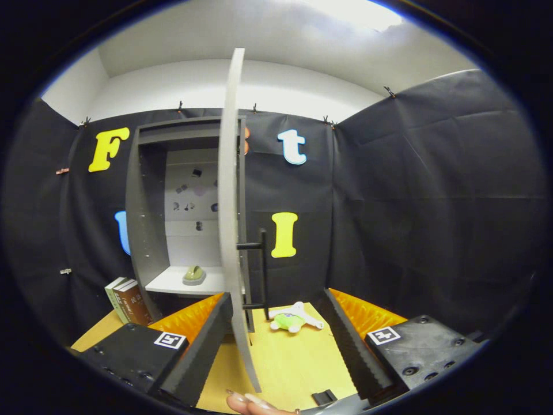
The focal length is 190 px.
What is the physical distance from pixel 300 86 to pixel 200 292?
183.6 centimetres

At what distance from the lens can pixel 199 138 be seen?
57.1 centimetres

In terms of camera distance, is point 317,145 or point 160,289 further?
point 317,145

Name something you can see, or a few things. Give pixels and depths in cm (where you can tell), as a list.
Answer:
- worktop (295,362)
- cabinet (174,212): 77.0 cm

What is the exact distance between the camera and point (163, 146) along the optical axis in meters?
0.61

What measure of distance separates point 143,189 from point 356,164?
119.3cm

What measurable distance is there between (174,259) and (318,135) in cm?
132.1

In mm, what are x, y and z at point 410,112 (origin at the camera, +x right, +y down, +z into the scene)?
(644, -541, 625)

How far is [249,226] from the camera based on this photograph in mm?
1126

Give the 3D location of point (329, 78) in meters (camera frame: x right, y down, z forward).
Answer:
(0.553, -1.564, 1.480)

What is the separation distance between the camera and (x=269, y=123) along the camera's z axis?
47.86 inches

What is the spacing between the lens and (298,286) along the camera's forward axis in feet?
3.83

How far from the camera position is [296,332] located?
2.019ft

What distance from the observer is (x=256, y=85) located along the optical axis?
125.1 cm

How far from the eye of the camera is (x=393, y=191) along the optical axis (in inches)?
33.20

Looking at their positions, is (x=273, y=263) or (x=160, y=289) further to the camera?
(x=273, y=263)

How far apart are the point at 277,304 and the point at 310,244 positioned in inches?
20.55
